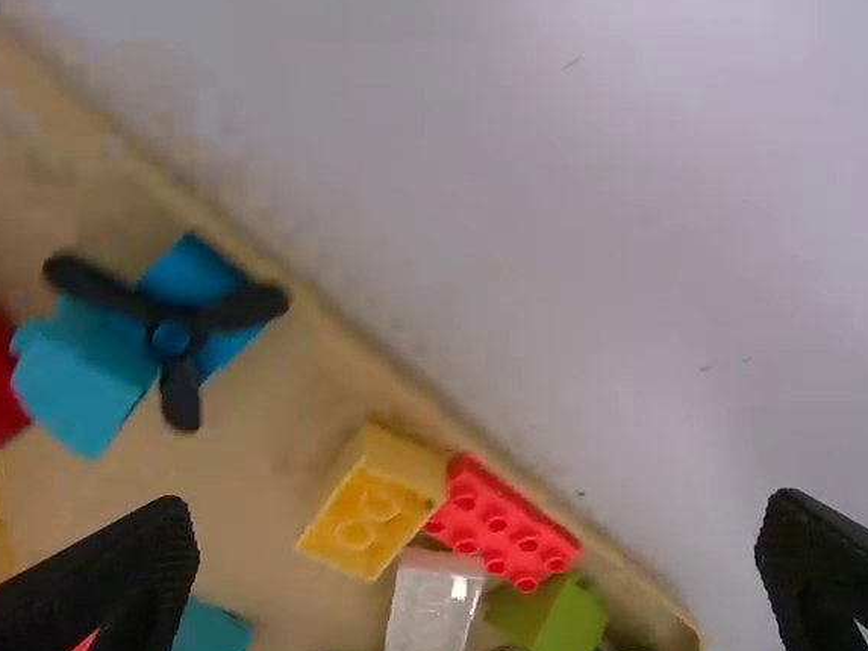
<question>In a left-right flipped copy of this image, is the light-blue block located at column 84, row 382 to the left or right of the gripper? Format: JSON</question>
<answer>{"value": "right"}</answer>
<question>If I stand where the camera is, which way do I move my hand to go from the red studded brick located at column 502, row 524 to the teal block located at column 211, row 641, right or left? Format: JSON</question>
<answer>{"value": "left"}</answer>
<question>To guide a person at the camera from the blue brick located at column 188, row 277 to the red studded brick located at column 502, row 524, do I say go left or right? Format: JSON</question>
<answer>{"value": "right"}</answer>
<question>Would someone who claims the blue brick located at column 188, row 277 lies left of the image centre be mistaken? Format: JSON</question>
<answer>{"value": "no"}</answer>
